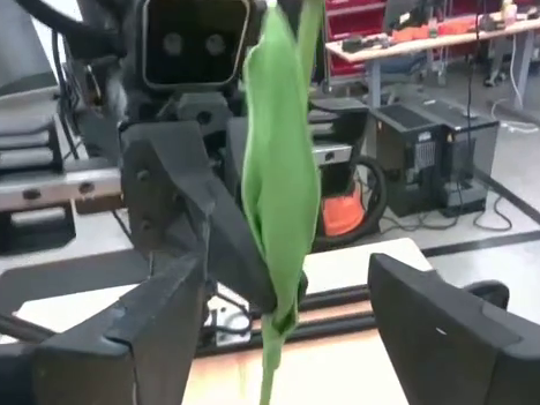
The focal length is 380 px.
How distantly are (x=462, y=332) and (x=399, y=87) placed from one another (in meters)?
3.743

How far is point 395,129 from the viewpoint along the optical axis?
199.8cm

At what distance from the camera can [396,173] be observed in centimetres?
210.7

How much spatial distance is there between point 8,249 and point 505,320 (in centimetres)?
17.0

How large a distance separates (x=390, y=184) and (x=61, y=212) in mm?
2183

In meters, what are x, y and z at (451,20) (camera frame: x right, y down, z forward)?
(1.326, -1.336, 2.762)

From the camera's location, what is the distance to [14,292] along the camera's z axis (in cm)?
204.3

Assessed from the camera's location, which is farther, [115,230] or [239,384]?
[115,230]

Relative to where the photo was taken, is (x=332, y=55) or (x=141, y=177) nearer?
(x=141, y=177)

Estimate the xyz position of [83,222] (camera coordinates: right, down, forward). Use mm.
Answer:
(-1359, 143, 2643)

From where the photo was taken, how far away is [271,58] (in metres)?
0.089

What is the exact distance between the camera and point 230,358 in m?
0.528

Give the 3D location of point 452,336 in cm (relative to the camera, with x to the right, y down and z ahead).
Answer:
(3.3, 2.4, 6.9)

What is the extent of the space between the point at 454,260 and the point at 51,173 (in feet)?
6.418

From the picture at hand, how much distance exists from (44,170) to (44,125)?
0.84 inches

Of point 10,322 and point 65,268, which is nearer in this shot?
point 10,322

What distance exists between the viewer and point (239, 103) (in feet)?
0.582

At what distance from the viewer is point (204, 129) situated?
6.60 inches

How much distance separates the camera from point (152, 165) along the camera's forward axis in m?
0.140

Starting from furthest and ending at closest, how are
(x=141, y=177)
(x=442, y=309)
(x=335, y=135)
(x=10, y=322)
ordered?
(x=10, y=322), (x=335, y=135), (x=141, y=177), (x=442, y=309)

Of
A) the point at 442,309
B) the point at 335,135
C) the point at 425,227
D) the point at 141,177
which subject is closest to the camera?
the point at 442,309

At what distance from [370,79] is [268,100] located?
305.8 cm

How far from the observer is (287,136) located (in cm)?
9.6
